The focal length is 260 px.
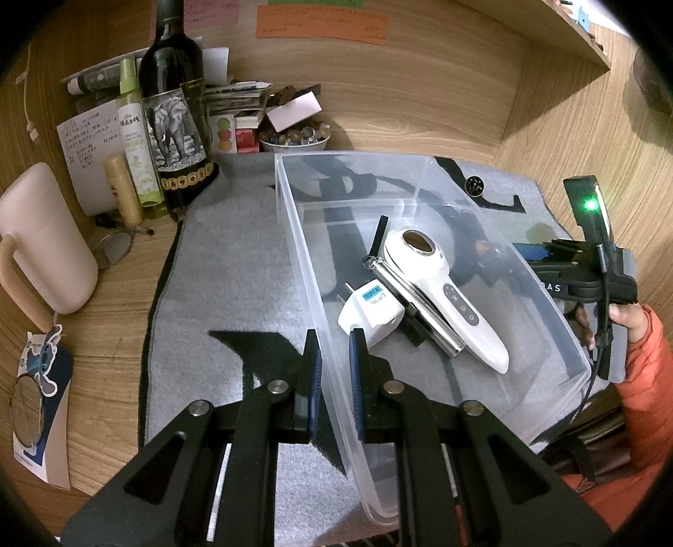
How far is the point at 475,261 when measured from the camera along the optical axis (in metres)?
0.21

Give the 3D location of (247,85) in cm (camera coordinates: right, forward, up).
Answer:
(-10.7, 24.2, 23.0)

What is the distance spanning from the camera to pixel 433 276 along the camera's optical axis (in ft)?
0.64

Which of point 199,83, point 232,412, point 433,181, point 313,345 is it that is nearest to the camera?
point 232,412

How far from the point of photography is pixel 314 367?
3.55 inches

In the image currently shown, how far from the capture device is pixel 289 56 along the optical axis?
291mm

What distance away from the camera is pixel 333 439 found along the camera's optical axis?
138mm

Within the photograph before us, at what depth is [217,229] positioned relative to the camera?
0.25 metres

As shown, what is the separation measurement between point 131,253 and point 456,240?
356 mm

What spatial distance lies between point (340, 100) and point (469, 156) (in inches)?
12.39

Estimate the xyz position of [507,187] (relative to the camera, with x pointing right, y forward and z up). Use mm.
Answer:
(325, 391, 161)

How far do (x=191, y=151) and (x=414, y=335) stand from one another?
26.9 centimetres

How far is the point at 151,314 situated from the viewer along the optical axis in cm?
18.3

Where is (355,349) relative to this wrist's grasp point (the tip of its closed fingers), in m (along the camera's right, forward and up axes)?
(0.009, -0.027, 0.003)

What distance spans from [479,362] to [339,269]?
0.15 m

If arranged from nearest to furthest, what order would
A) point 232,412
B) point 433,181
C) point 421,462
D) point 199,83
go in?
point 421,462, point 232,412, point 199,83, point 433,181

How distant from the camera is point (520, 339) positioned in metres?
0.19

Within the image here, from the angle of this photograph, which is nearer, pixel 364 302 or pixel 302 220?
pixel 364 302

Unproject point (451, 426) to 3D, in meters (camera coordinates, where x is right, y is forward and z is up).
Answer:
(0.036, 0.063, -0.046)

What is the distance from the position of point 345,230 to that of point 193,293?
16.0cm

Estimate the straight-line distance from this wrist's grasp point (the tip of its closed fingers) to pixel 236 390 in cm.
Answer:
8.2

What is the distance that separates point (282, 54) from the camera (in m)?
0.29

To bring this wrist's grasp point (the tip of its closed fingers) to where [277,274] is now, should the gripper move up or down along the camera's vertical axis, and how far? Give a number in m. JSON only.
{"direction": "up", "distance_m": 0.033}

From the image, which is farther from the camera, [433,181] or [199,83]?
[433,181]

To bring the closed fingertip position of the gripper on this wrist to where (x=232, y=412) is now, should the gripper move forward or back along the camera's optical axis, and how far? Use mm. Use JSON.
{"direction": "back", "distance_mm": 61}

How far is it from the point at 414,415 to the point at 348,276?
167 millimetres
